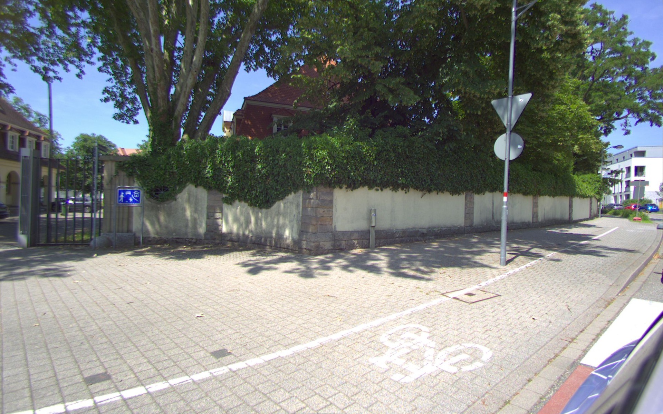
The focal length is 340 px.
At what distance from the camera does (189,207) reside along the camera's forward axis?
1145 centimetres

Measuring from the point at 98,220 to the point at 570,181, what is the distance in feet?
72.8

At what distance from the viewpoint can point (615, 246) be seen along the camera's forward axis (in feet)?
32.6

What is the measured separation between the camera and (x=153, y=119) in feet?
44.9

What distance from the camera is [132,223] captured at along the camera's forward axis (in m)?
11.4

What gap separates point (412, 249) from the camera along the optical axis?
30.5 ft

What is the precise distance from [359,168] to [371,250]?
217cm

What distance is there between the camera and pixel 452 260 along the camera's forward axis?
25.8ft

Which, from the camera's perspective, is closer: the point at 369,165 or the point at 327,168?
the point at 327,168

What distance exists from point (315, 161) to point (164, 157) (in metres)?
6.29

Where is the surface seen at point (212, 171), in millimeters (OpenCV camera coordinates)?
(-3648, -953, 10928)

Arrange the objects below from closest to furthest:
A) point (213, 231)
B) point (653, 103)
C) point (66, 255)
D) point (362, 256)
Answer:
1. point (362, 256)
2. point (66, 255)
3. point (213, 231)
4. point (653, 103)

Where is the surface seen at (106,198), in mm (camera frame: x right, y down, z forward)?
(-7202, -127, 11168)

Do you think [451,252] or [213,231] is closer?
[451,252]

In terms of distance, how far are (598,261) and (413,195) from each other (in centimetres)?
486

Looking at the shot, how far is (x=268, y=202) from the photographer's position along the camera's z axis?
1030 centimetres

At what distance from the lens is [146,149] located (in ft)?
47.4

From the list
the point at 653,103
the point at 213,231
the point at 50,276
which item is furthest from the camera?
the point at 653,103

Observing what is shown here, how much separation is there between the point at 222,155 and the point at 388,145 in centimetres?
519

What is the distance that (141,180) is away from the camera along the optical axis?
11412 millimetres

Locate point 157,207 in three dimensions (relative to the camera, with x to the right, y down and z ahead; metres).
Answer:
(-5.67, 0.16, 11.48)

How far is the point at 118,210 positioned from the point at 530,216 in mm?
16786
